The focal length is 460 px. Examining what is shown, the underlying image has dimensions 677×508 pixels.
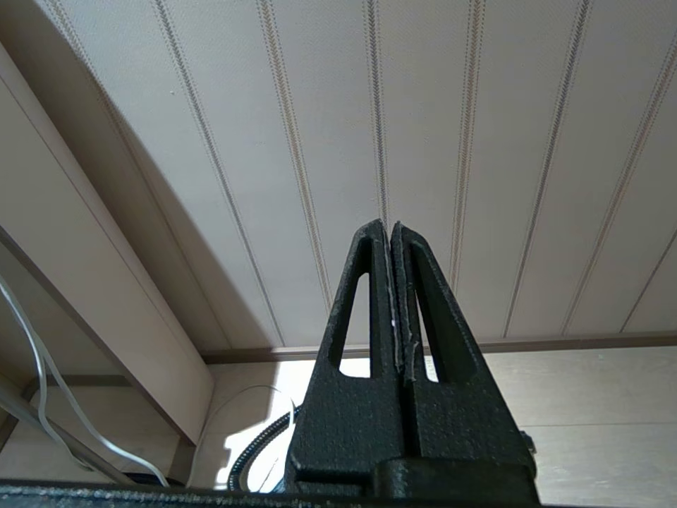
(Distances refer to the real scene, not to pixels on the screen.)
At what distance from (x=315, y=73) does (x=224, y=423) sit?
2.606 feet

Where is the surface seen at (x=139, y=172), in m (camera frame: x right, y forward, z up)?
(-0.318, 0.724, 0.130)

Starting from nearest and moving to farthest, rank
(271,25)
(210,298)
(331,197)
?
(271,25) → (331,197) → (210,298)

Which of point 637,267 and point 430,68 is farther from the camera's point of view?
point 637,267

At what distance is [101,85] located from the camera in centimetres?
61.5

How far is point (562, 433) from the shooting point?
2.968 feet

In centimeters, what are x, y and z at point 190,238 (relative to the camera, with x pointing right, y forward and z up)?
(-27.2, 83.3, 3.0)

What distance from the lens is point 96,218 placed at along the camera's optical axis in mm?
682

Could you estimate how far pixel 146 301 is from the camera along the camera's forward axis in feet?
2.662

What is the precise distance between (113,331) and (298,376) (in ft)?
1.616

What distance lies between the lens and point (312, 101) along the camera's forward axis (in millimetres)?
616

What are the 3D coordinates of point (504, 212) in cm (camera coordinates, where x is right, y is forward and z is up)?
(27.6, 74.5, 6.9)

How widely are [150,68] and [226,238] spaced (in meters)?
0.323

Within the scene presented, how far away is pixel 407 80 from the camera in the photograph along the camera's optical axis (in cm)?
58.3

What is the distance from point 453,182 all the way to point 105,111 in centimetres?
52.2

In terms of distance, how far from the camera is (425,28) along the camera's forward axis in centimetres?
53.4

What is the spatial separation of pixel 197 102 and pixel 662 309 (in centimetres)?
98.6

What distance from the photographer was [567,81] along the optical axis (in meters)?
0.570

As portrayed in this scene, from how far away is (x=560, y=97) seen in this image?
1.929 ft

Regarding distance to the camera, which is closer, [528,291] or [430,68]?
[430,68]

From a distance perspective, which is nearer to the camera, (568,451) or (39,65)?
(39,65)

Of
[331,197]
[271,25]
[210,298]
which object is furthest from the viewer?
[210,298]

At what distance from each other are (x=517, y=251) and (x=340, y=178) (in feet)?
1.167
